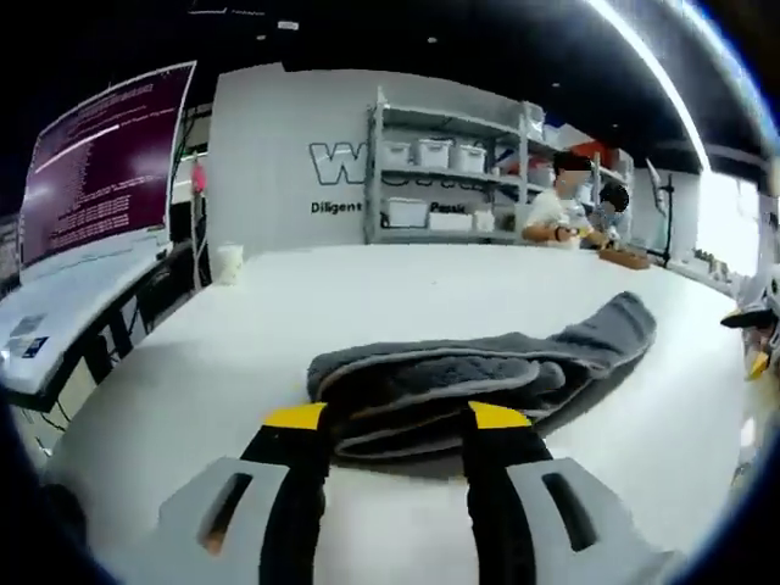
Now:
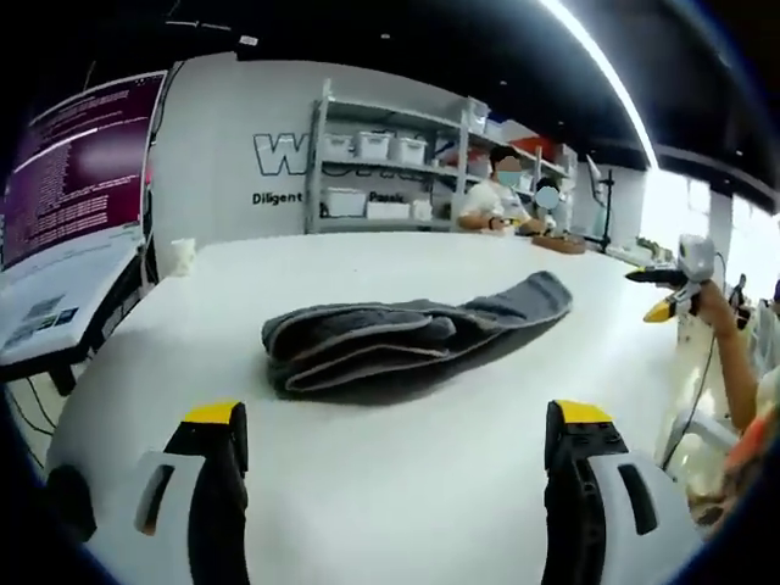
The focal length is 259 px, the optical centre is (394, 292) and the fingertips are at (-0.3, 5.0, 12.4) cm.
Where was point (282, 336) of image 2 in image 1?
[340, 384]
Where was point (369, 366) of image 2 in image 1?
[457, 434]
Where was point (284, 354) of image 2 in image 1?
[340, 407]
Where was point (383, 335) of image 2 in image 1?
[483, 395]
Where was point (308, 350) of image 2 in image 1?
[375, 408]
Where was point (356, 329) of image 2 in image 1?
[446, 386]
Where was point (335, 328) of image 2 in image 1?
[416, 383]
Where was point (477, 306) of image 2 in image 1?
[569, 339]
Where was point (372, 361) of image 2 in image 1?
[461, 427]
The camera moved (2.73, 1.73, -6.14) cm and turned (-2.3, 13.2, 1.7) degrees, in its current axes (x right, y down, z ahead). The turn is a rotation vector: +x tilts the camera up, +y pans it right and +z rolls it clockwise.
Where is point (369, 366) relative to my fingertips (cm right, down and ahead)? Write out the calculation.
In image 1: (457, 434)
Lens distortion: too large to triangulate
Depth ≈ 20.0 cm
Right of the camera ≈ -2.0 cm
Down from the camera ≈ 5.9 cm
Offset = (right, down, depth) − fingertips = (-2.0, 5.9, 20.0) − (-0.3, 5.0, 12.4) = (-1.7, 0.9, 7.6) cm
Would the fingertips close on that exact spot? no
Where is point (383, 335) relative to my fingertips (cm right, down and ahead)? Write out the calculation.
In image 1: (483, 395)
Lens distortion: too large to triangulate
Depth ≈ 20.9 cm
Right of the camera = (x − centre x) × depth ÷ focal length = (383 − 394) × 20.9 ÷ 259 = -0.9 cm
Down from the camera = (y − centre y) × depth ÷ focal length = (335 − 292) × 20.9 ÷ 259 = 3.5 cm
Offset = (right, down, depth) − fingertips = (-0.9, 3.5, 20.9) − (-0.3, 5.0, 12.4) = (-0.6, -1.5, 8.5) cm
Would the fingertips close on that exact spot? no
